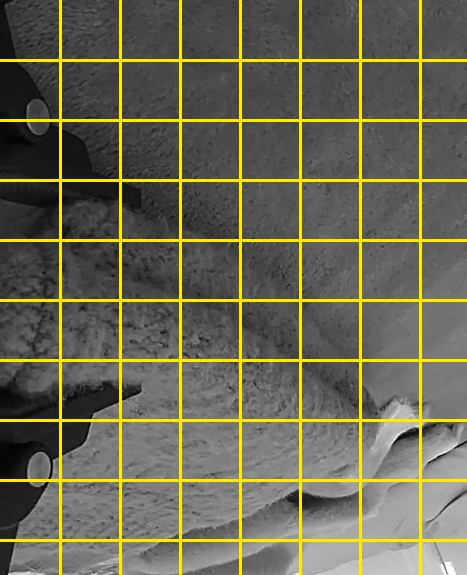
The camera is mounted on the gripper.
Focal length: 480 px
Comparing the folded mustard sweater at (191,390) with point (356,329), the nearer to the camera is the folded mustard sweater at (191,390).
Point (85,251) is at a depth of 98 mm.
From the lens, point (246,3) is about 98 mm away.
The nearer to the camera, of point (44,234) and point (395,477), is point (44,234).
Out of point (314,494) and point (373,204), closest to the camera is point (373,204).
